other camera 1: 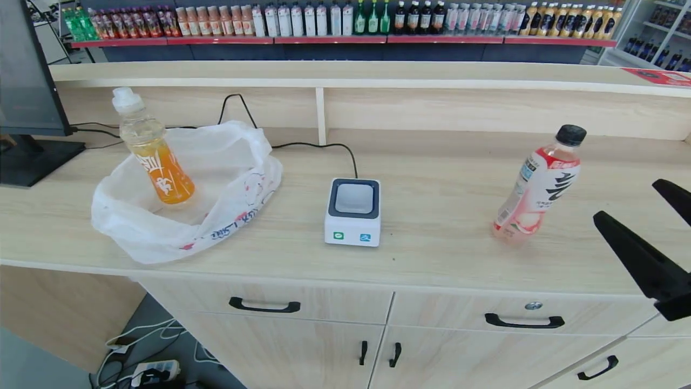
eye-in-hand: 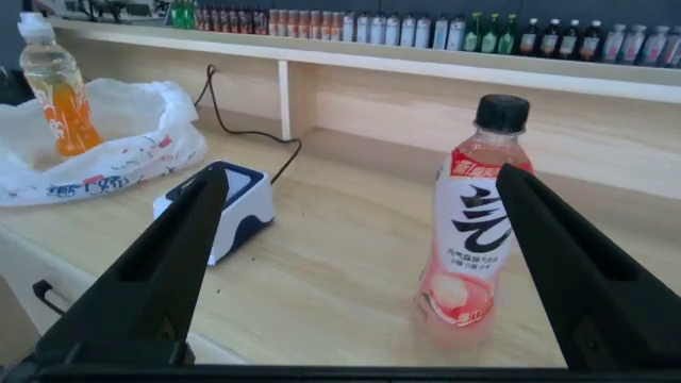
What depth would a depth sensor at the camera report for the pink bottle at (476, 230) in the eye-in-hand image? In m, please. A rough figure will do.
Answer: 0.21
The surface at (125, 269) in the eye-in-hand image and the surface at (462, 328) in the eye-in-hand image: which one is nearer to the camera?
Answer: surface at (125, 269) in the eye-in-hand image
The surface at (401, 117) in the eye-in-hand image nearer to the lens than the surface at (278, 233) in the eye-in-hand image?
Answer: No
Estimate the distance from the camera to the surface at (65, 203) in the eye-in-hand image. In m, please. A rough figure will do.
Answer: 0.48
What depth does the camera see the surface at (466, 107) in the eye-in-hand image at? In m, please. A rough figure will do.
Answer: 0.58
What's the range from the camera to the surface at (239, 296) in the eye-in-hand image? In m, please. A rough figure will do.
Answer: 0.34
